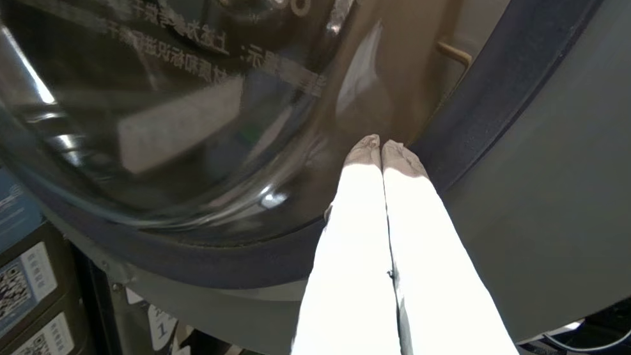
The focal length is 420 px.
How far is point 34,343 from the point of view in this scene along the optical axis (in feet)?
1.94

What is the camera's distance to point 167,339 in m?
0.90

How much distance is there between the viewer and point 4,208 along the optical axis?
488mm

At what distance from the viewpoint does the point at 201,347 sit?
1.05 m

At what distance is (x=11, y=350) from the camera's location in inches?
21.94

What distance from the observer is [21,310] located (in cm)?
55.5

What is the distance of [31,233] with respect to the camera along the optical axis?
0.53m

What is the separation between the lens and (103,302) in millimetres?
742
